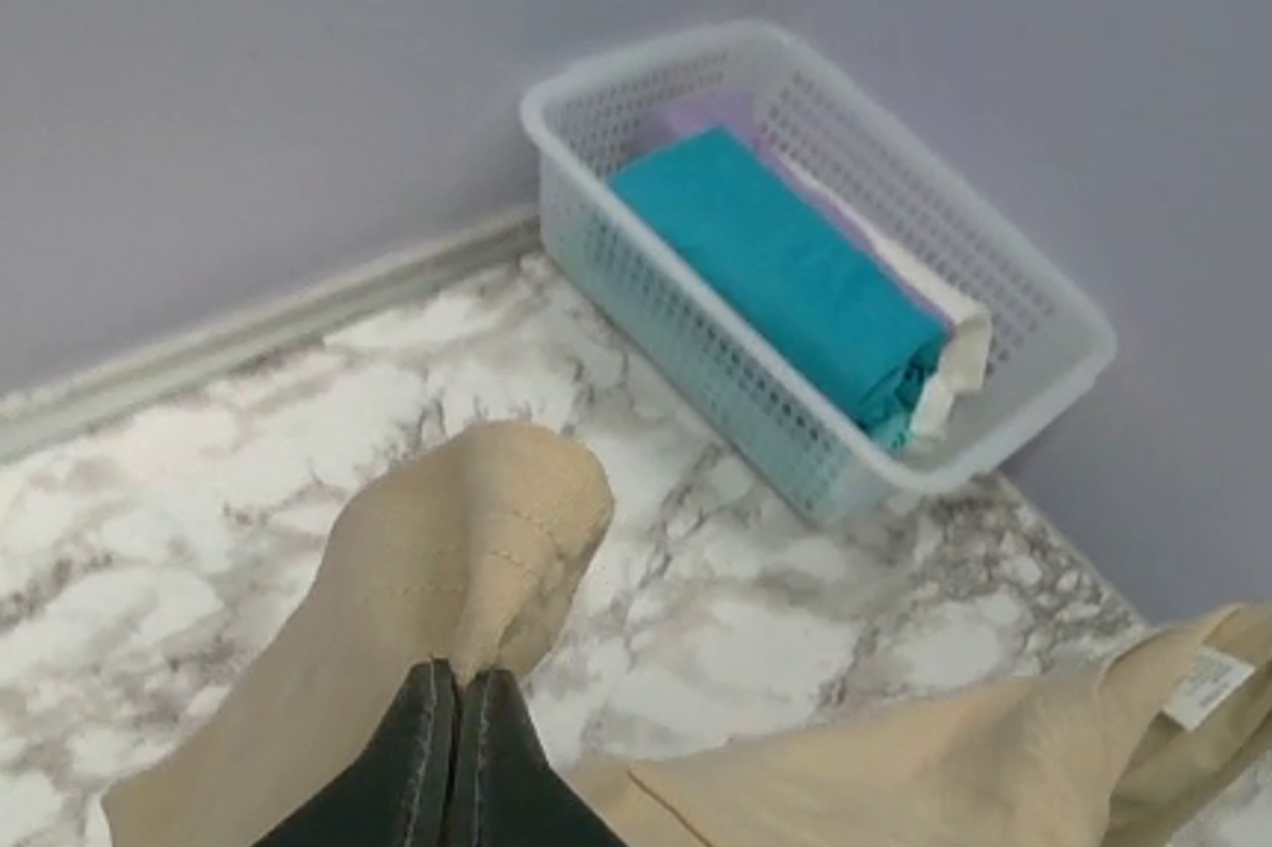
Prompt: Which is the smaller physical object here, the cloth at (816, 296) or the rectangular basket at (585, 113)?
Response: The cloth.

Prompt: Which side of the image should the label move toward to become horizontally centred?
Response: Left.

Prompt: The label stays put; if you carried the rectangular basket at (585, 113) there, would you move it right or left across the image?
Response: Right.

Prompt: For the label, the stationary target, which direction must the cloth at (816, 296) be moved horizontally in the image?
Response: Right.

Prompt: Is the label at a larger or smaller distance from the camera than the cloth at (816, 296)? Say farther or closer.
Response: Closer.

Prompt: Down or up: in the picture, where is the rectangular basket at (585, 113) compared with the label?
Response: Up.

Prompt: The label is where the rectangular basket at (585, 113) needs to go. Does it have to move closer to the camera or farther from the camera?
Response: Closer.

